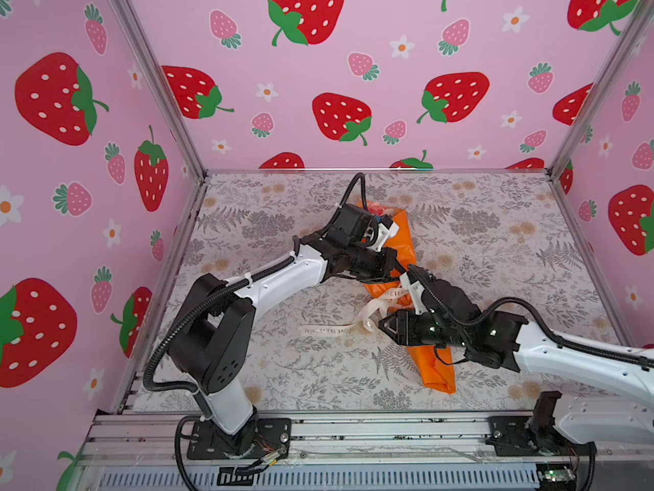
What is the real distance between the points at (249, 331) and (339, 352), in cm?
43.6
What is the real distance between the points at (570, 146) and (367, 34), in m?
0.729
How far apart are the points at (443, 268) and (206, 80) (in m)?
0.826
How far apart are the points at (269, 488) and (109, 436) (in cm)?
35.6
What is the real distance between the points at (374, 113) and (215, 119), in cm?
47.3
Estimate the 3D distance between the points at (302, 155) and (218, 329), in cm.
84.3
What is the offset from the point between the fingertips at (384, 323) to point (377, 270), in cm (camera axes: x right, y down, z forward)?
-1.8, -11.7, -2.7
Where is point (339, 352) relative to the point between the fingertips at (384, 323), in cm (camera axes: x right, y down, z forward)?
-10.0, 9.4, 8.6
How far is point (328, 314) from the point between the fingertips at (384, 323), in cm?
19.0
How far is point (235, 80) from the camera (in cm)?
102.4
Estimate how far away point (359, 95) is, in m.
1.064
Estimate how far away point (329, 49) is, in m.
0.957
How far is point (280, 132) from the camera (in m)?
1.163
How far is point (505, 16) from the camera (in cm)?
90.4
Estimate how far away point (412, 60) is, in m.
0.984
